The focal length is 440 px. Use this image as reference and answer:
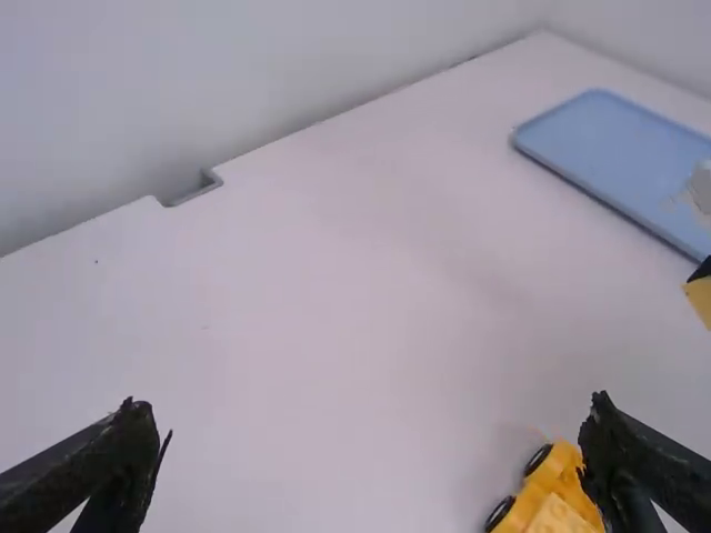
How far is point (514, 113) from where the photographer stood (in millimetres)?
629

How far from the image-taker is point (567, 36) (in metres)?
0.844

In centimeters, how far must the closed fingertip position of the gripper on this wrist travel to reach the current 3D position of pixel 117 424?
4.9

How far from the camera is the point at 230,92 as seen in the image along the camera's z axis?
458 millimetres

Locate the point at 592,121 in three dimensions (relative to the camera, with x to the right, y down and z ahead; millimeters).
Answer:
(336, -220, 635)

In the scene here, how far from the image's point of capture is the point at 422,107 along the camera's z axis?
0.607 metres

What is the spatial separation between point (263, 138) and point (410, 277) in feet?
0.873

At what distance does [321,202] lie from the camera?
45.3cm

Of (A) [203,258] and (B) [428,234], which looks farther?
(B) [428,234]

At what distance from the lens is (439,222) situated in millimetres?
455

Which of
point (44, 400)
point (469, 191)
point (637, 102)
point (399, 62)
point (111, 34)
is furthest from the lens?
point (637, 102)

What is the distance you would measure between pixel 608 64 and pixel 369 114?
1.713ft

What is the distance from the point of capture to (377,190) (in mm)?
476

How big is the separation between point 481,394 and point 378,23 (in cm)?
47.3

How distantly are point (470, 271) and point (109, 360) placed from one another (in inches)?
12.29

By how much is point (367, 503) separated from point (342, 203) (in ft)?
0.935

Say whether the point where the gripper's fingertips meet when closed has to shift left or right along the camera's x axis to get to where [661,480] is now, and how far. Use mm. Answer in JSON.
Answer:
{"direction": "right", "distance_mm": 48}

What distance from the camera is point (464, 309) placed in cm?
38.5

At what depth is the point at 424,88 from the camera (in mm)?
646

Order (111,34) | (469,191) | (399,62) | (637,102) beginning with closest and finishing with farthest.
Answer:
(111,34) → (469,191) → (399,62) → (637,102)

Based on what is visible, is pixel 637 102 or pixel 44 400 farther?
pixel 637 102

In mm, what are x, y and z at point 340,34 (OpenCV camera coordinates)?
(-30, -284, 519)

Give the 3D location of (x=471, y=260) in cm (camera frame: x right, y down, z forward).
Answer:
(10.4, -1.0, 42.5)

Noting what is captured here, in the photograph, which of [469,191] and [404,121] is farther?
[404,121]

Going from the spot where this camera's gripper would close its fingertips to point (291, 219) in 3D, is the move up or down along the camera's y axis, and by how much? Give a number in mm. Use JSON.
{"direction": "up", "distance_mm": 86}

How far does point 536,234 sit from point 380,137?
0.225 m

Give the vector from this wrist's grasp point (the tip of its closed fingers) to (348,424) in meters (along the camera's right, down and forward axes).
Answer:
(-0.012, 0.075, 0.212)
